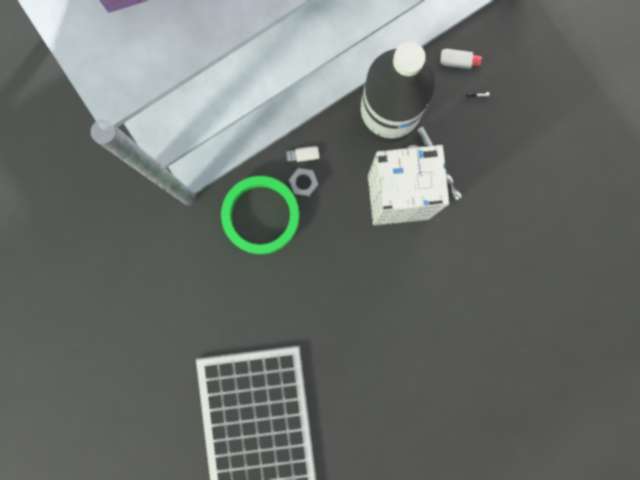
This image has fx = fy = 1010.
Q: How far is the bottle at <396, 93> from me, looking through this camera?
(1) 0.15 m (2) 0.29 m (3) 0.56 m (4) 1.07 m
A: 4
Q: Which is nearest the camera out of the box at <408, 184> and point <372, 209>?
(1) point <372, 209> (2) the box at <408, 184>
A: 2
Q: how far is it the box at <408, 184> to the plug at <459, 59>
(1) 1.37 m (2) 0.28 m (3) 0.62 m (4) 3.00 m
A: 2
Q: distance point <51, 71> and the bottle at <396, 93>
(1) 0.22 m (2) 1.07 m (3) 0.49 m (4) 0.10 m
A: 3
Q: Between point <266, 420> and point <385, 218>, what's the distance?
(1) 0.29 m (2) 0.15 m
A: 1
